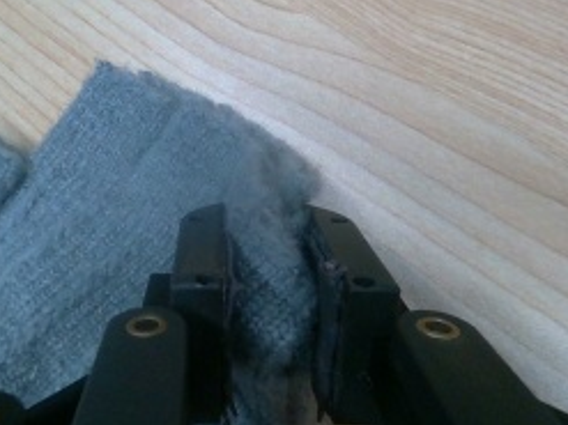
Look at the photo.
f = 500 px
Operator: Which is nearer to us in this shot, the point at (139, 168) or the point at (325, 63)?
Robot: I'd say the point at (139, 168).
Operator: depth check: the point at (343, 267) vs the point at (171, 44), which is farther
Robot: The point at (171, 44), it's more distant.
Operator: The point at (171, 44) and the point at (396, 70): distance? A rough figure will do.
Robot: roughly 0.06 m
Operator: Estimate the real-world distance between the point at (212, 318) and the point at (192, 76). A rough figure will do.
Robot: Close to 0.09 m.
